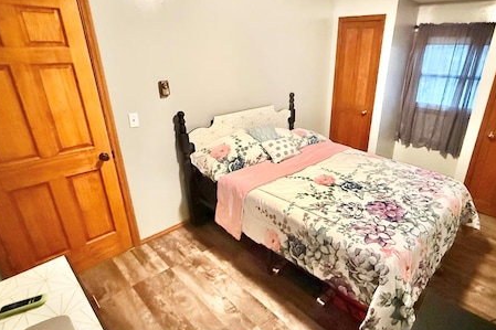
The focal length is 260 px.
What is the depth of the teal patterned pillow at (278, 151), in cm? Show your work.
Edge pixels: (268, 156), (297, 142)
Real size ~ 31.6 cm
Apparent size = sqrt((297 - 268)**2 + (156 - 142)**2) = 32 px
Depth = focal length * real size / apparent size = 260 * 31.6 / 32 = 256.8 cm
